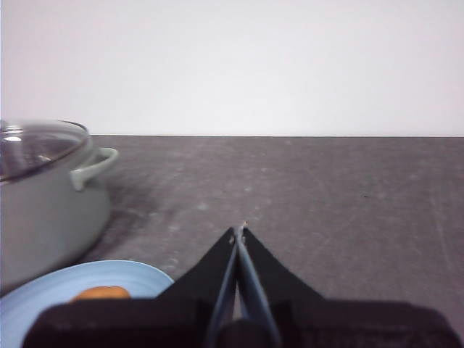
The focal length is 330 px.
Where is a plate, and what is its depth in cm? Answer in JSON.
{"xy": [43, 296], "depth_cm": 33.2}
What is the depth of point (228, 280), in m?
0.100
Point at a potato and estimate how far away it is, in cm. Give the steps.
Pixel: (102, 292)
Opposite edges: (79, 294), (128, 291)
Size in the image = sqrt((128 - 79)^2 + (294 - 291)^2) = 49 px
Physical size: about 4.1 cm
Depth = focal length * physical size / size in the image = 330 * 4.1 / 49 = 27.6 cm
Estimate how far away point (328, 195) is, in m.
0.517
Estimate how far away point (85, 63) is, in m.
0.803
